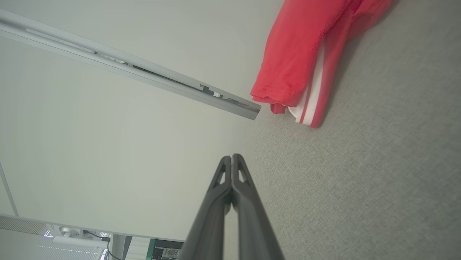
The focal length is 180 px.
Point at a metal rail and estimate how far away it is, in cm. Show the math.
Position in the image: (126, 68)
Endpoints: (124, 76), (131, 55)
Size in the image = √((131 - 124)² + (76 - 55)²) = 22 px
Physical size ≈ 7.4 cm
Distance = focal length · physical size / size in the image = 180 · 7.4 / 22 = 60.5 cm
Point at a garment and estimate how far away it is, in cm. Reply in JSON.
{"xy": [305, 54], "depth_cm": 20.5}
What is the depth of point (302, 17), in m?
0.208
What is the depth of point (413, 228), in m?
0.106
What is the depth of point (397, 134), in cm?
13.1
